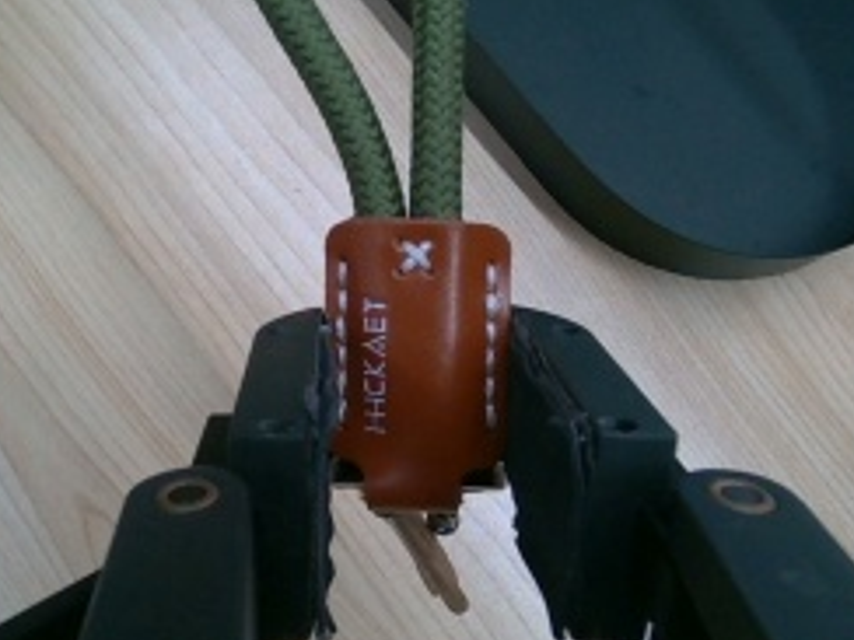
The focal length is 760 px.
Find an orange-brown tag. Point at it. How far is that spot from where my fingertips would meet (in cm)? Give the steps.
Where the fingertips would meet: at (412, 372), depth ≈ 11.2 cm
Orange-brown tag: at (418, 267), depth ≈ 9.3 cm
Forward = object depth − fingertip depth = 9.3 − 11.2 = -1.9 cm
Right of the fingertips ≈ -0.1 cm
Down from the fingertips ≈ -1.4 cm
Distance = √(forward² + right² + down²) = √((-1.9)² + (-0.1)² + (-1.4)²) = 2.4 cm
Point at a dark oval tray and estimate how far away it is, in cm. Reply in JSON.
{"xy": [726, 57], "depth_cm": 27.3}
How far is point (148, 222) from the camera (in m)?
0.25
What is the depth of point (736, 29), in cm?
27.5
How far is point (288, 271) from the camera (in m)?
0.25
